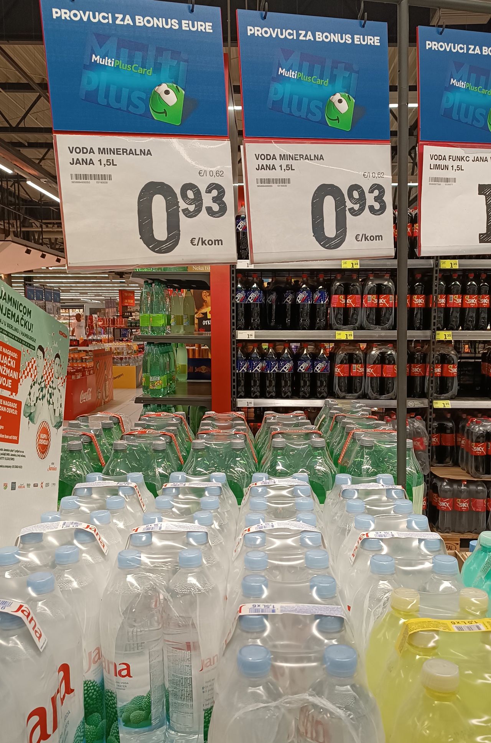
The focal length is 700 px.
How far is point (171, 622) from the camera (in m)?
1.038
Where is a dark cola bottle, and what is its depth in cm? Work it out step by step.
Pixel: (469, 304)
Opposite edges: (468, 329), (471, 273)
Span in pixels = √((471 - 468)² + (329 - 273)²) = 56 px
Actual span ≈ 27.1 cm
Distance from the camera = focal length · actual span / span in pixels = 700 · 27.1 / 56 = 338.8 cm
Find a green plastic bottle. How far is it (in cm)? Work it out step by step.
Pixel: (71, 469)
Opposite edges: (59, 507), (79, 441)
Span in pixels = √((79 - 59)² + (507 - 441)²) = 69 px
Actual span ≈ 17.2 cm
Distance from the camera = focal length · actual span / span in pixels = 700 · 17.2 / 69 = 174.5 cm
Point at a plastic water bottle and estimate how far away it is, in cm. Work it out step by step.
Pixel: (91, 634)
Opposite edges: (70, 544), (101, 739)
Span in pixels = √((101 - 70)² + (739 - 544)²) = 197 px
Actual span ≈ 29.9 cm
Distance from the camera = focal length · actual span / span in pixels = 700 · 29.9 / 197 = 106.2 cm
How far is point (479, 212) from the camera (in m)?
1.501
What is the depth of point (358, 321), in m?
3.419
